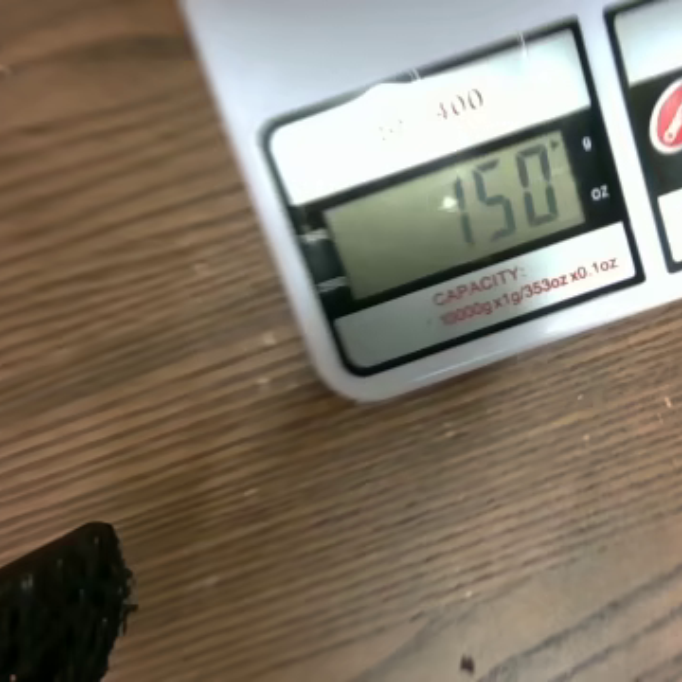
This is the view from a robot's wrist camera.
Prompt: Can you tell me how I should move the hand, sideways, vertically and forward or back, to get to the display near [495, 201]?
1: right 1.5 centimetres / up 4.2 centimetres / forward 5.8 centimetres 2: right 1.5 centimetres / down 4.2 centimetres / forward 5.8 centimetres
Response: 1: right 1.5 centimetres / up 4.2 centimetres / forward 5.8 centimetres

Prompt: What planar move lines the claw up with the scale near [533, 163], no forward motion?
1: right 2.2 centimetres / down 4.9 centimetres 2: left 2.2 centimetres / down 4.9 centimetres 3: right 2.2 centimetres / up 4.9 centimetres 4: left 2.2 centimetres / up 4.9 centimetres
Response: 3: right 2.2 centimetres / up 4.9 centimetres

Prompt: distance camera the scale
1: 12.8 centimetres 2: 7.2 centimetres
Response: 1: 12.8 centimetres

